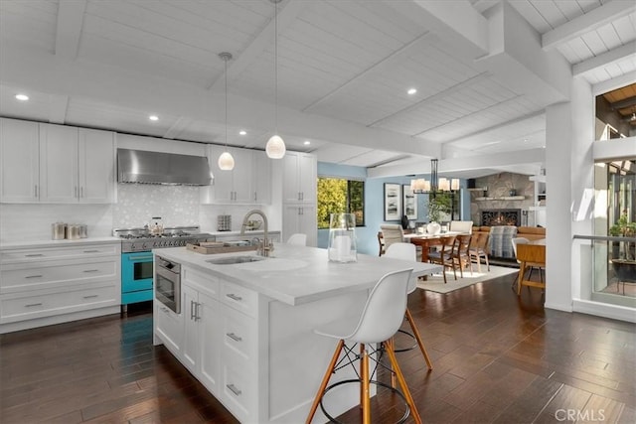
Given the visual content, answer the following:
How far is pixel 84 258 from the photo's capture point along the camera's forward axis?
402 cm

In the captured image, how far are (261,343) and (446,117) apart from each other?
190 inches

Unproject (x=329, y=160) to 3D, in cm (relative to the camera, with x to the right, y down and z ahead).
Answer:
(24, -109, 719)

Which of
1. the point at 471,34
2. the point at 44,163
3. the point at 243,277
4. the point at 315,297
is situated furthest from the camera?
the point at 44,163

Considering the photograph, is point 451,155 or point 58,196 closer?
point 58,196

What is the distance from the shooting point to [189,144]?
5.31 m

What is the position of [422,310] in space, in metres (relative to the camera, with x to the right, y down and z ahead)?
(1.32, 1.24, 4.29)

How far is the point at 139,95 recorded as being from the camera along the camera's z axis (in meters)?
3.34

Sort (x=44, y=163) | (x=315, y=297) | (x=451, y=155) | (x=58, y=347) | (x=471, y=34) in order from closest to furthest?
(x=315, y=297), (x=471, y=34), (x=58, y=347), (x=44, y=163), (x=451, y=155)

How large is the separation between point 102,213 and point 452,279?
5639 millimetres

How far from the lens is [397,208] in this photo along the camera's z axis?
9742 millimetres

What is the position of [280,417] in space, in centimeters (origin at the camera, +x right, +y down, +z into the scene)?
(-20, 113, 187)

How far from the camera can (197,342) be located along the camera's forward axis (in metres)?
2.44

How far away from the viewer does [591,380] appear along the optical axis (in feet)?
8.28

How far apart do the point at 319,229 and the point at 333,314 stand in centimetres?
582

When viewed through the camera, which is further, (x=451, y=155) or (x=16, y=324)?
(x=451, y=155)

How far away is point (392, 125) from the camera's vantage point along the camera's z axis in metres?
5.54

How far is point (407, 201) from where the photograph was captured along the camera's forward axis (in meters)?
10.1

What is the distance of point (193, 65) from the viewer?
3271 mm

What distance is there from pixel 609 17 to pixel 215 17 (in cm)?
329

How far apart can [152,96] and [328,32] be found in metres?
1.85

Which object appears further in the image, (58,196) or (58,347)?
(58,196)

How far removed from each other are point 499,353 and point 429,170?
17.4 ft
